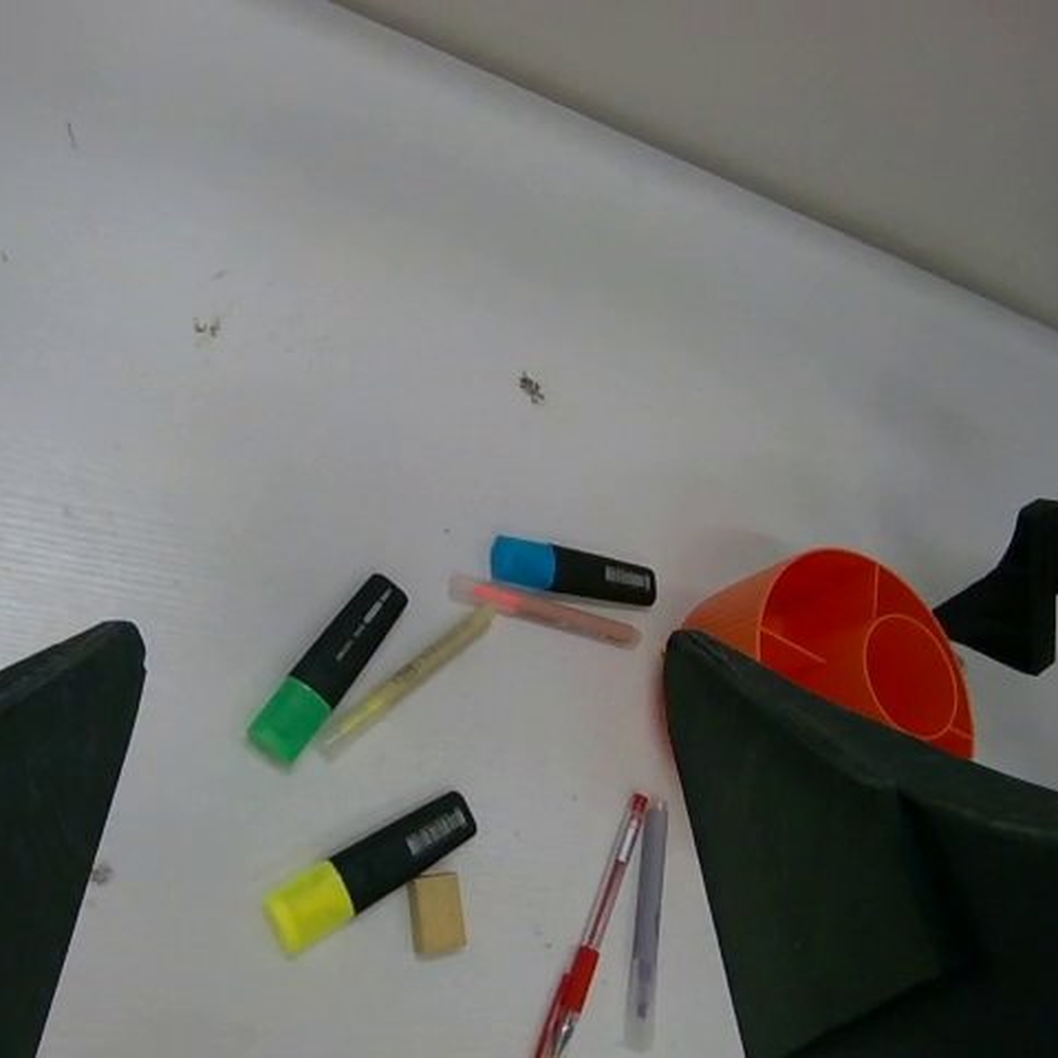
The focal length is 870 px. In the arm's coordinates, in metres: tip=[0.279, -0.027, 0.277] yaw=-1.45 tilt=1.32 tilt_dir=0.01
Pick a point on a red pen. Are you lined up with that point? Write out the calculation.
Red pen: at (567, 1001)
Where the gripper would land if lowered straight down: (166, 806)
Offset right in the picture ≈ 0.193 m
Offset up in the picture ≈ -0.080 m
Picture right, in the arm's axes = (cos(yaw), sin(yaw)) = (cos(-1.45), sin(-1.45)) = (0.121, -0.993)
Picture up, in the arm's axes = (-sin(yaw), cos(yaw)) = (0.993, 0.121)
Move = offset right · picture right + offset up · picture up = 0.193 · (0.121, -0.993) + (-0.080) · (0.993, 0.121) = (-0.056, -0.201) m
Goal = tip + move = (0.279, -0.027) + (-0.056, -0.201) = (0.223, -0.228) m
Length of the move = √((-0.056)² + (-0.201)²) = 0.209 m
Lined up (within 0.02 m)? 0.209 ≥ 0.02, so no
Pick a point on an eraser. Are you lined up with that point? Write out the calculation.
Eraser: at (435, 902)
Where the gripper would land if lowered straight down: (166, 806)
Offset right in the picture ≈ 0.122 m
Offset up in the picture ≈ -0.037 m
Picture right, in the arm's axes = (cos(yaw), sin(yaw)) = (cos(-1.45), sin(-1.45)) = (0.121, -0.993)
Picture up, in the arm's axes = (-sin(yaw), cos(yaw)) = (0.993, 0.121)
Move = offset right · picture right + offset up · picture up = 0.122 · (0.121, -0.993) + (-0.037) · (0.993, 0.121) = (-0.022, -0.126) m
Goal = tip + move = (0.279, -0.027) + (-0.022, -0.126) = (0.257, -0.153) m
Length of the move = √((-0.022)² + (-0.126)²) = 0.128 m
Lined up (within 0.02 m)? 0.128 ≥ 0.02, so no
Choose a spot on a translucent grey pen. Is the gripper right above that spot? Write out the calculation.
Translucent grey pen: at (655, 821)
Where the gripper would land if lowered straight down: (166, 806)
Offset right in the picture ≈ 0.254 m
Offset up in the picture ≈ 0.005 m
Picture right, in the arm's axes = (cos(yaw), sin(yaw)) = (cos(-1.45), sin(-1.45)) = (0.121, -0.993)
Picture up, in the arm's axes = (-sin(yaw), cos(yaw)) = (0.993, 0.121)
Move = offset right · picture right + offset up · picture up = 0.254 · (0.121, -0.993) + 0.005 · (0.993, 0.121) = (0.036, -0.252) m
Goal = tip + move = (0.279, -0.027) + (0.036, -0.252) = (0.315, -0.279) m
Length of the move = √(0.036² + (-0.252)²) = 0.255 m
Lined up (within 0.02 m)? 0.255 ≥ 0.02, so no
